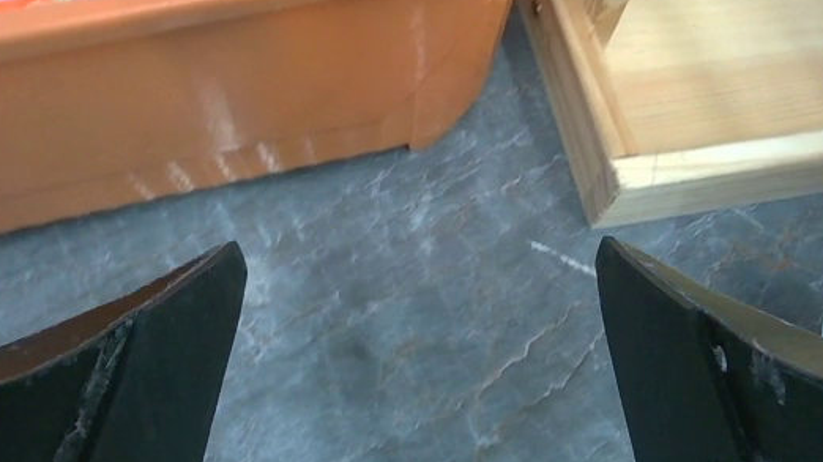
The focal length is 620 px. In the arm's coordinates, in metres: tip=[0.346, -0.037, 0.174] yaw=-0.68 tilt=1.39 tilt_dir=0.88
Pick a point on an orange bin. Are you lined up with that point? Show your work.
Orange bin: at (229, 52)
Spot straight below the gripper: (415, 389)
Error right in the picture: about -0.065 m
Error up in the picture: about 0.084 m
Picture right, in the arm's axes = (cos(yaw), sin(yaw)) = (cos(-0.68), sin(-0.68)) = (0.778, -0.629)
Picture up, in the arm's axes = (-sin(yaw), cos(yaw)) = (0.629, 0.778)
Move = error right * picture right + error up * picture up = -0.065 * (0.778, -0.629) + 0.084 * (0.629, 0.778) = (0.002, 0.106) m
New position = tip + move = (0.346, -0.037) + (0.002, 0.106) = (0.348, 0.069) m
Length of the move = sqrt(0.002^2 + 0.106^2) = 0.106 m
Lined up (within 0.02 m)? 0.106 >= 0.02, so no
